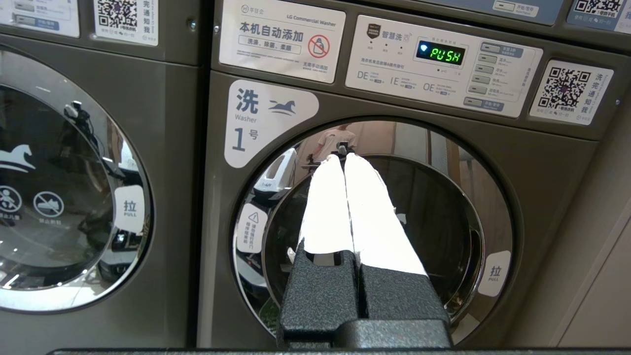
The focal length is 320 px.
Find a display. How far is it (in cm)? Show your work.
Pixel: (432, 51)
Endpoints: (417, 48), (463, 57)
Apparent span = √((463 − 417)² + (57 − 48)²) = 47 px
True span ≈ 7.0 cm
Depth = focal length × true span / apparent span = 320 × 7.0 / 47 = 47.7 cm
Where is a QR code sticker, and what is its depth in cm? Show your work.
Pixel: (566, 82)
Endpoints: (558, 107), (571, 69)
Apparent span = √((571 − 558)² + (107 − 69)²) = 40 px
True span ≈ 5.9 cm
Depth = focal length × true span / apparent span = 320 × 5.9 / 40 = 47.2 cm
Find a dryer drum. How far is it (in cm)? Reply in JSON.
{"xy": [443, 189], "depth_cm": 57.1}
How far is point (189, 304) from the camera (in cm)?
74.4
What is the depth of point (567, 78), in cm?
49.7
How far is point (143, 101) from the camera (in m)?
0.557
